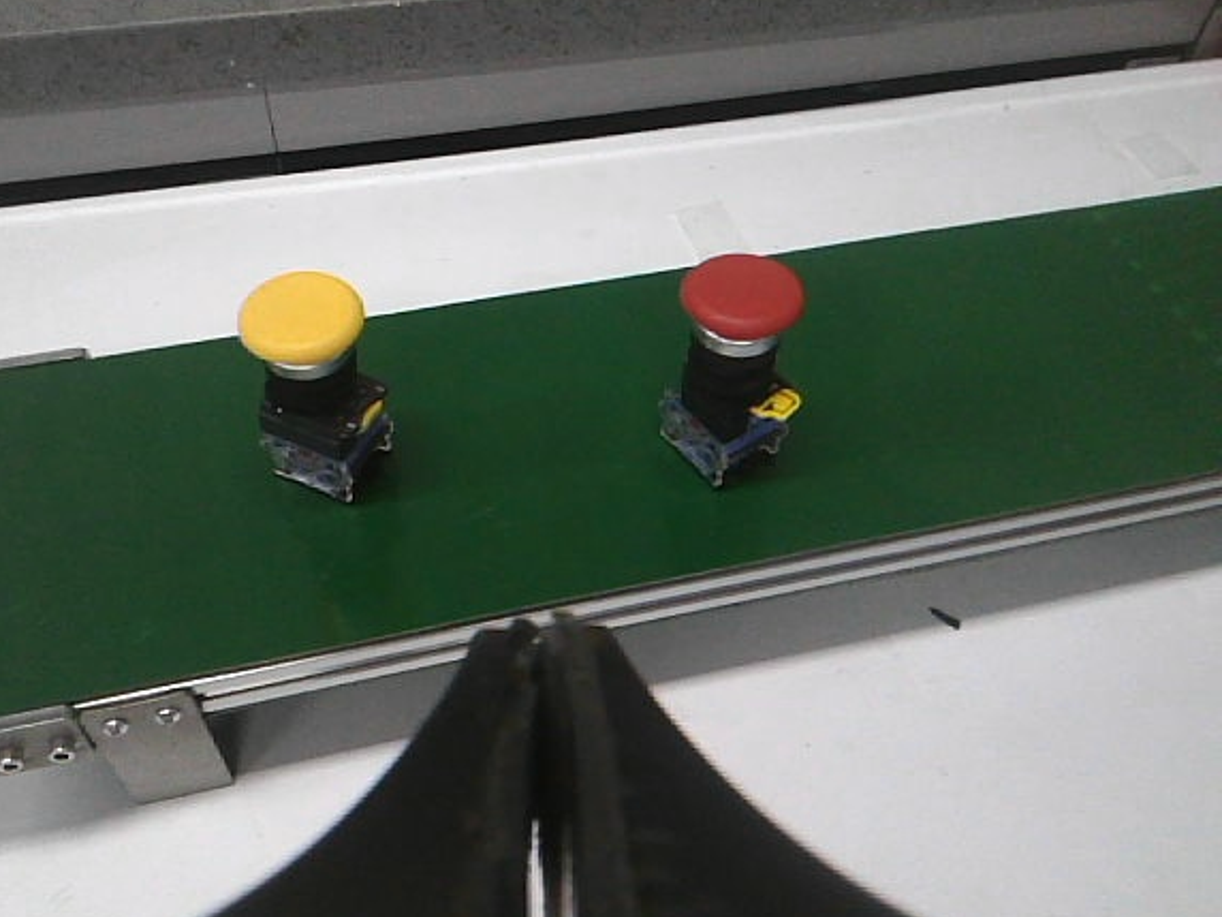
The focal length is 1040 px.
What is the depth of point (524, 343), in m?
0.42
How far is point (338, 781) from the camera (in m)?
0.38
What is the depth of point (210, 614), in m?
0.34
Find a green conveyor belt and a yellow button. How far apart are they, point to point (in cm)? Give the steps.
Green conveyor belt: pixel (80, 533), depth ≈ 35.7 cm
Yellow button: pixel (304, 319), depth ≈ 32.1 cm
Gap in the image plane ≈ 10.8 cm
Depth gap = 35.7 - 32.1 = 3.6 cm
Straight-line distance = √(gap in the image plane² + depth gap²) = √(10.8² + 3.6²) = 11.4 cm
